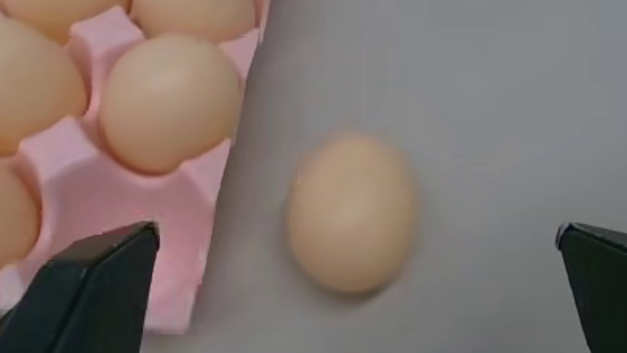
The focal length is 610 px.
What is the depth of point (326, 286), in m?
0.175
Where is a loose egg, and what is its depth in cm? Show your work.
Location: (348, 213)
Endpoints: (351, 132), (351, 294)
Span in the image = 294 - 132 = 162 px
Actual span ≈ 4.5 cm
Distance = focal length × actual span / span in the image = 610 × 4.5 / 162 = 16.9 cm
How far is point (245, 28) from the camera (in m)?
0.199
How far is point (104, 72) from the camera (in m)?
0.183
